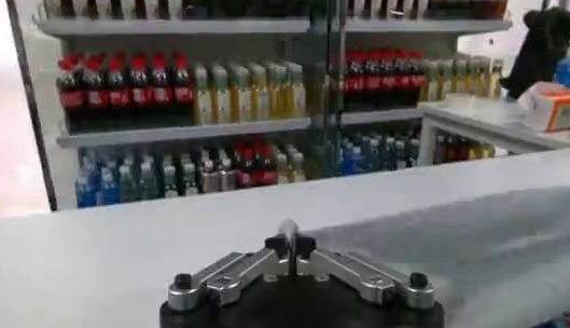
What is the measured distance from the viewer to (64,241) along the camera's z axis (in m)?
0.428

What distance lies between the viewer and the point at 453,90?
1.593 metres

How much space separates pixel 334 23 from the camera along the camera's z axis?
1.181 meters

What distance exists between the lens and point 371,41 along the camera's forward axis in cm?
172.6

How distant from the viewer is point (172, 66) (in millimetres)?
1245

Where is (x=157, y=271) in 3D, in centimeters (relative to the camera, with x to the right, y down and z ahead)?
(-13.7, 11.5, 37.8)

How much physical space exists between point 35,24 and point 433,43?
1.771 m

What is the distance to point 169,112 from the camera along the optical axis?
124.7 cm

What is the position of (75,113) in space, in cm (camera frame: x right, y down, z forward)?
(-69.5, -16.6, 114.0)

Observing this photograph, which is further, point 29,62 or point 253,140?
point 253,140

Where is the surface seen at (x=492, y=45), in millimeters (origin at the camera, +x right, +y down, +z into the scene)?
(1000, -569, 1738)

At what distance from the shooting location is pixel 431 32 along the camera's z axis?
6.030 ft

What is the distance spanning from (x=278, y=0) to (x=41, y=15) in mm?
781

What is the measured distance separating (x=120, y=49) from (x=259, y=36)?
58.9 cm

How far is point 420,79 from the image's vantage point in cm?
152.9

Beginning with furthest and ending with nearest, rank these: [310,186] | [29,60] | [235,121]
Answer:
[235,121] → [29,60] → [310,186]

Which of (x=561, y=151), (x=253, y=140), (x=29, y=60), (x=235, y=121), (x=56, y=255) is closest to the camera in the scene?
(x=56, y=255)

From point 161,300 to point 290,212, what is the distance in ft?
0.733

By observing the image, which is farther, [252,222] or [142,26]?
[142,26]

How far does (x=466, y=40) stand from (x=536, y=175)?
4.898 feet

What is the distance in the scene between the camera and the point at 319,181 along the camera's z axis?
61.7cm

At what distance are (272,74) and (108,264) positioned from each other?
3.482 ft

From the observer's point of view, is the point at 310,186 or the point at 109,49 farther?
the point at 109,49
